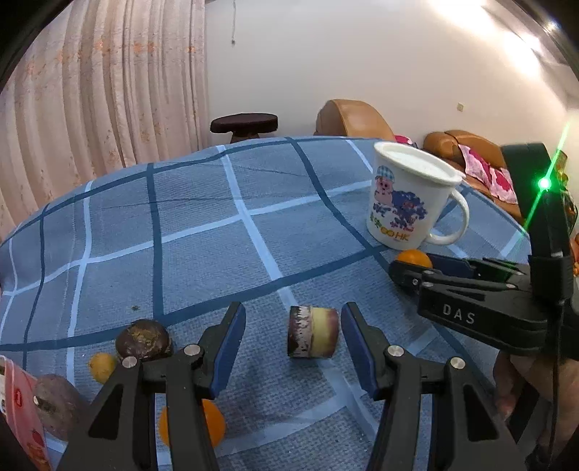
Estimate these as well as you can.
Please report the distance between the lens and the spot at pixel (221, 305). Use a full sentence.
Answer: The camera is separated from the spot at pixel (221, 305) by 0.164 metres.
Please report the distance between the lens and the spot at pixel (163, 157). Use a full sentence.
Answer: The camera is separated from the spot at pixel (163, 157) by 1.455 metres.
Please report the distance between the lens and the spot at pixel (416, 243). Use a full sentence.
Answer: The camera is separated from the spot at pixel (416, 243) by 0.217 metres.
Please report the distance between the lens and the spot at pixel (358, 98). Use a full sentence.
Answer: The camera is separated from the spot at pixel (358, 98) by 1.876 metres.
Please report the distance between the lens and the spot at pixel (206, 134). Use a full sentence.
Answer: The camera is separated from the spot at pixel (206, 134) by 2.017 metres.
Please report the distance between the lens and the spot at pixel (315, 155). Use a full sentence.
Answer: The camera is separated from the spot at pixel (315, 155) by 0.299 metres.
